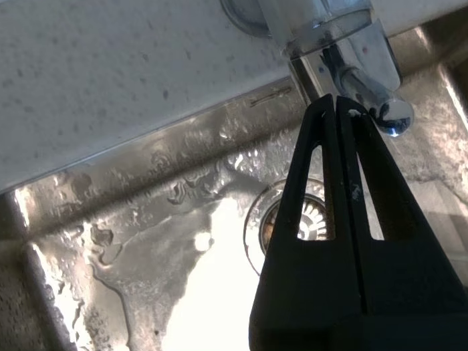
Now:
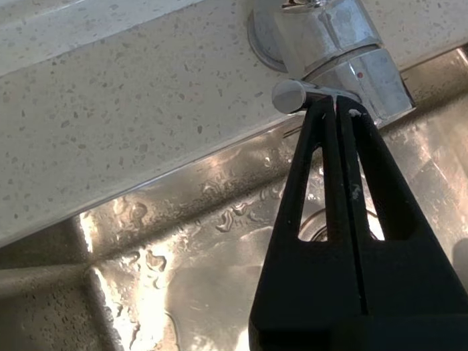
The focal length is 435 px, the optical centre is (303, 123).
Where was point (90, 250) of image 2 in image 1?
[27, 224]
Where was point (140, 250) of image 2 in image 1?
[84, 224]
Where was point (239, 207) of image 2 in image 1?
[192, 179]
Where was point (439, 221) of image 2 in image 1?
hidden
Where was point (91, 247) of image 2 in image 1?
[28, 221]
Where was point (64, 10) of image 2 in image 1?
out of view
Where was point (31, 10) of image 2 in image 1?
out of view
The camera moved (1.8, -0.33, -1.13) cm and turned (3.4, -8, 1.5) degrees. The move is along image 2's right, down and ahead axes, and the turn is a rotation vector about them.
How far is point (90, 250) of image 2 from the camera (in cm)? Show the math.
In image 1: (27, 224)
Lens distortion: small
Corrected for the turn = (27, 224) rotated by (-3.4, 8, -1.5) degrees = (105, 249)
Disparity in x = 105 - 90 = 15 px
Pixels from centre = 105 - 303 = -198 px
Depth = (focal length * move right - pixels from centre * move ahead) / disparity = (435 * 1.8 - (-198) * (-1.13)) / 15 = (783 - 223.74) / 15 = 559.26 / 15 = 37.3 cm
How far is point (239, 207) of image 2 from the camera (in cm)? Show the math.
In image 1: (192, 179)
Lens distortion: small
Corrected for the turn = (192, 179) rotated by (-3.4, 8, -1.5) degrees = (256, 206)
Disparity in x = 256 - 239 = 17 px
Pixels from centre = 256 - 303 = -47 px
Depth = (focal length * move right - pixels from centre * move ahead) / disparity = (435 * 1.8 - (-47) * (-1.13)) / 17 = (783 - 53.11) / 17 = 729.89 / 17 = 42.9 cm
